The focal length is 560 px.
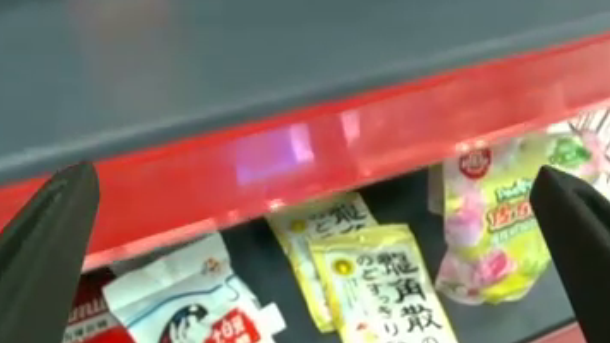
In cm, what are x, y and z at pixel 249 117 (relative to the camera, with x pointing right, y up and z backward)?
(-2.4, 2.2, -23.8)

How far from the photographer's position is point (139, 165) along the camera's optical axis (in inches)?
8.76

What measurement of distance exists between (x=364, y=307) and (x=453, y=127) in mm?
377

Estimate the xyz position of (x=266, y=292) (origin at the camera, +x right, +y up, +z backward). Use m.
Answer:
(-0.046, -0.142, -0.650)

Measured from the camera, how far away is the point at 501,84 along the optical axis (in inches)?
10.99

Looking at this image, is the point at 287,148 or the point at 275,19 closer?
the point at 287,148

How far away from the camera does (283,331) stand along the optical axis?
0.61 meters

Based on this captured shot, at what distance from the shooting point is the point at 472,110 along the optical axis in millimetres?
277

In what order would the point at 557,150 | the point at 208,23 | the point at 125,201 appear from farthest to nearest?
the point at 557,150, the point at 208,23, the point at 125,201

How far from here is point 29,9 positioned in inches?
11.99

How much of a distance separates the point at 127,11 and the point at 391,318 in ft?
1.43

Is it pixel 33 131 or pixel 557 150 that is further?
pixel 557 150

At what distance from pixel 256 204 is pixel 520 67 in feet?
0.47

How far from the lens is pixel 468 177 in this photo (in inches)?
22.50

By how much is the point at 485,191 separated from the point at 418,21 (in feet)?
1.05

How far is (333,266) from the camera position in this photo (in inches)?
25.50

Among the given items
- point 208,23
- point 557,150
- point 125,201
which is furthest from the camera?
point 557,150

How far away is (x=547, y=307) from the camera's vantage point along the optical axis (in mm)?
661

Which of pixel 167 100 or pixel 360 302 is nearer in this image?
pixel 167 100

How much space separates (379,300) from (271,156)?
41.7 cm

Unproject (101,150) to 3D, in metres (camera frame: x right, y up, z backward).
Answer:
(-0.081, 0.008, -0.222)

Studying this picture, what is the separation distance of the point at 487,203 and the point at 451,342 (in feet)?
0.51

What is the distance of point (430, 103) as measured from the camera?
26.7 cm
